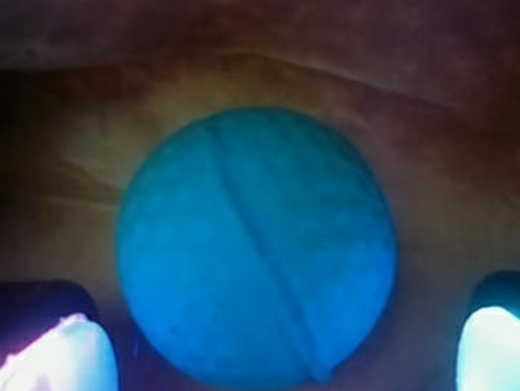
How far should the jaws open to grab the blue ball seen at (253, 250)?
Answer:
About 3.8 centimetres, judging by the image.
